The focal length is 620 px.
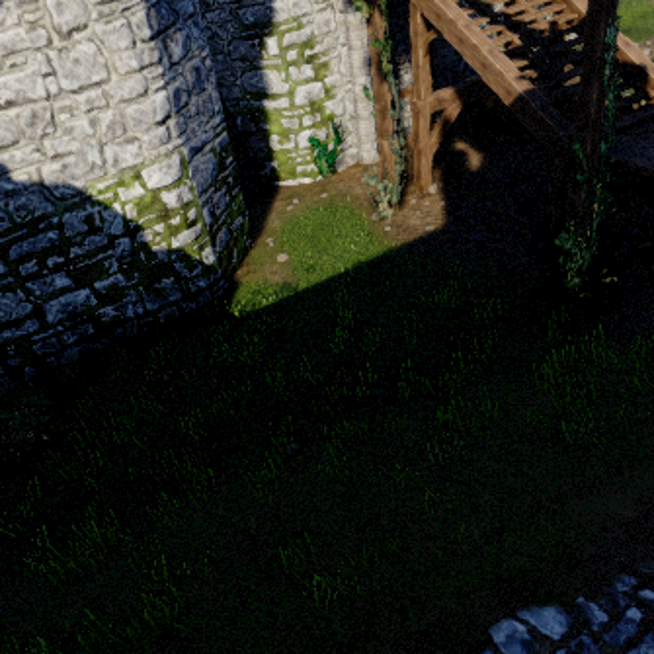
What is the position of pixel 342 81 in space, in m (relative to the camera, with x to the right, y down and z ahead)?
(0.37, -7.27, 18.87)

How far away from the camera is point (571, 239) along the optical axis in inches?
445

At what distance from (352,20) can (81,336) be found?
11.4 m

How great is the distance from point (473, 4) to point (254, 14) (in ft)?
19.1

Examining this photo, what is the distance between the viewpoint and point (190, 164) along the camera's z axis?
13.6 metres

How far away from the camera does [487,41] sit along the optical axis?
1421 centimetres

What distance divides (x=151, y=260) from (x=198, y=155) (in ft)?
8.47

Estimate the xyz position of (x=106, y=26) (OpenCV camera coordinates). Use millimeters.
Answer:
(-4080, -5488, 11358)

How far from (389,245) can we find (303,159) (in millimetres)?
5155

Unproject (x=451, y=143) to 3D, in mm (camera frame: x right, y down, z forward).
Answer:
(3735, -5621, 19739)

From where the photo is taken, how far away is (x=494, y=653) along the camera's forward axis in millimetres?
5047

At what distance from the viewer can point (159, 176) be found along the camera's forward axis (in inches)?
516

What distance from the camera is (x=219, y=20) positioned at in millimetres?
17569

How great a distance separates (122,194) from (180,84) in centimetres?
262

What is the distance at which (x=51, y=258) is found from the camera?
1268 centimetres

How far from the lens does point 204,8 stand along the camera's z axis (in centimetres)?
1747

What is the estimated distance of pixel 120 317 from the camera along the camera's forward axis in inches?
554
